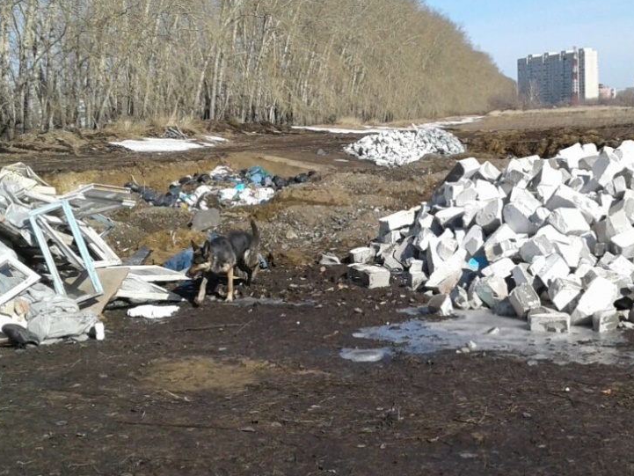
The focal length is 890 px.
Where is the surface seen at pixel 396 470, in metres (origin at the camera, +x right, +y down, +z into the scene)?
(0.42, 1.23, 4.66)

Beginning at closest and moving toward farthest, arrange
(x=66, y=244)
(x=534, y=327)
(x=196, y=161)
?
1. (x=534, y=327)
2. (x=66, y=244)
3. (x=196, y=161)

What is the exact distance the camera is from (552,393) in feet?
19.4

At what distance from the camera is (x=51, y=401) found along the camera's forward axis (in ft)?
20.2

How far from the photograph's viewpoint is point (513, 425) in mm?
5308

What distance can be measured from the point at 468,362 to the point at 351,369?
92cm

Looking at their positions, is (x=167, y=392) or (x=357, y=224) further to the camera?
(x=357, y=224)

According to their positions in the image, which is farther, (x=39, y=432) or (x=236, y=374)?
(x=236, y=374)

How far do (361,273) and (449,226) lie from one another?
137cm

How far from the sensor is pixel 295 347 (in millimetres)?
7659

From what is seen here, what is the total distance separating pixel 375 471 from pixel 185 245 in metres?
8.41

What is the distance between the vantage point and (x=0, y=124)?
2756cm

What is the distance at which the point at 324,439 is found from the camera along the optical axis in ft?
17.0

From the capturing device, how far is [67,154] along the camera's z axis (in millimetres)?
24205

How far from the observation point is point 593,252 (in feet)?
31.6

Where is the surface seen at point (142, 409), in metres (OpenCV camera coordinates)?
(-1.14, 1.13, 5.91)

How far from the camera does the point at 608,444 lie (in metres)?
4.91

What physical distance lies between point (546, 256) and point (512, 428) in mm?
3960

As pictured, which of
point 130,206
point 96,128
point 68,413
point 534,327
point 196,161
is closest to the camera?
point 68,413

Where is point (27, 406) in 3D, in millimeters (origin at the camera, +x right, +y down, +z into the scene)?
(-1918, 1121, 6060)

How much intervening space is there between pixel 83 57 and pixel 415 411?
27323mm

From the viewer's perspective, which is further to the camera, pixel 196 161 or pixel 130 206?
pixel 196 161

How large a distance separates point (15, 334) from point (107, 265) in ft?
6.71
